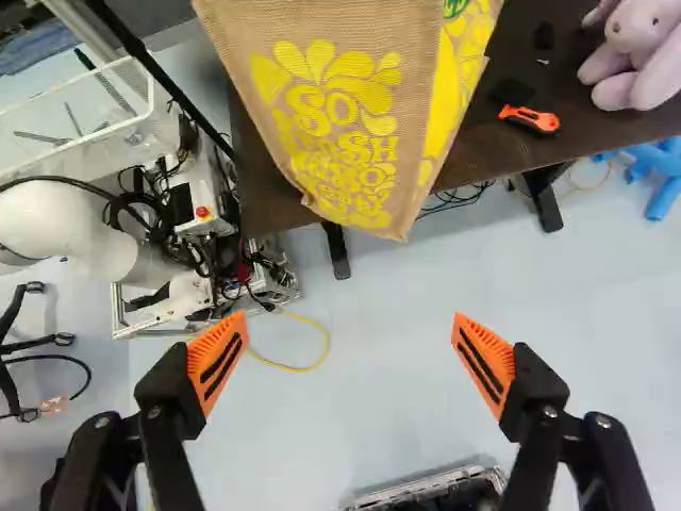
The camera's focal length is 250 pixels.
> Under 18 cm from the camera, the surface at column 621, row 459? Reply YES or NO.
YES
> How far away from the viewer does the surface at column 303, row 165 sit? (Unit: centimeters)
35.4 cm
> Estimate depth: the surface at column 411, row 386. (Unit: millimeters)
972 mm
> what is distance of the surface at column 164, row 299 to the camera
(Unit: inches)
24.0 in
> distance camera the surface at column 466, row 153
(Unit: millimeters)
468 mm
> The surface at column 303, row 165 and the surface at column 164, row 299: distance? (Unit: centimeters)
51.1 cm
